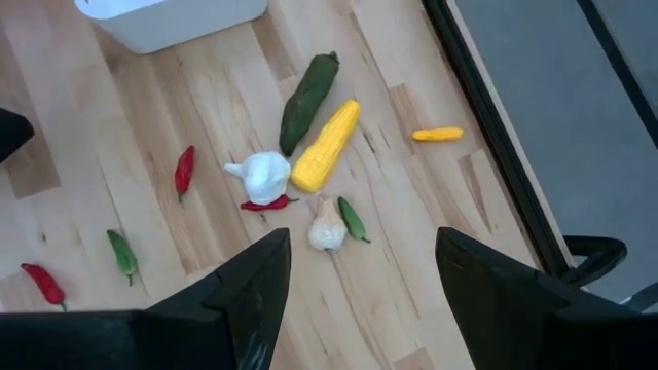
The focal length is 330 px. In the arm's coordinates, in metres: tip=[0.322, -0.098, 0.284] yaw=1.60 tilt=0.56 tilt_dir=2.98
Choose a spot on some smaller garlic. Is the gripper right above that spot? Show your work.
Smaller garlic: pixel (327, 231)
Spot straight below the gripper: (315, 249)
Offset right in the image ≈ 0.011 m
Offset up in the image ≈ 0.019 m
Image right, in the arm's axes = (cos(yaw), sin(yaw)) = (cos(1.60), sin(1.60)) = (-0.029, 1.000)
Image up, in the arm's axes = (-sin(yaw), cos(yaw)) = (-1.000, -0.029)
Move = offset right * image right + offset up * image up = 0.011 * (-0.029, 1.000) + 0.019 * (-1.000, -0.029) = (-0.019, 0.010) m
Goal = tip + move = (0.322, -0.098) + (-0.019, 0.010) = (0.303, -0.088) m
Length of the move = sqrt((-0.019)^2 + 0.010^2) = 0.021 m
Lined up (within 0.02 m)? 0.021 >= 0.02, so no
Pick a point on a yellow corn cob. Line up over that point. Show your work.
Yellow corn cob: pixel (316, 163)
Spot straight below the gripper: (315, 249)
Offset right in the image ≈ -0.002 m
Offset up in the image ≈ 0.093 m
Image right, in the arm's axes = (cos(yaw), sin(yaw)) = (cos(1.60), sin(1.60)) = (-0.029, 1.000)
Image up, in the arm's axes = (-sin(yaw), cos(yaw)) = (-1.000, -0.029)
Move = offset right * image right + offset up * image up = -0.002 * (-0.029, 1.000) + 0.093 * (-1.000, -0.029) = (-0.093, -0.005) m
Goal = tip + move = (0.322, -0.098) + (-0.093, -0.005) = (0.229, -0.103) m
Length of the move = sqrt((-0.093)^2 + (-0.005)^2) = 0.093 m
Lined up before the move (within 0.02 m)? 0.093 >= 0.02, so no
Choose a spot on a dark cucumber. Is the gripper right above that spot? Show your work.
Dark cucumber: pixel (302, 106)
Spot straight below the gripper: (315, 249)
Offset right in the image ≈ -0.018 m
Offset up in the image ≈ 0.161 m
Image right, in the arm's axes = (cos(yaw), sin(yaw)) = (cos(1.60), sin(1.60)) = (-0.029, 1.000)
Image up, in the arm's axes = (-sin(yaw), cos(yaw)) = (-1.000, -0.029)
Move = offset right * image right + offset up * image up = -0.018 * (-0.029, 1.000) + 0.161 * (-1.000, -0.029) = (-0.160, -0.023) m
Goal = tip + move = (0.322, -0.098) + (-0.160, -0.023) = (0.162, -0.121) m
Length of the move = sqrt((-0.160)^2 + (-0.023)^2) = 0.162 m
Lined up (within 0.02 m)? 0.162 >= 0.02, so no
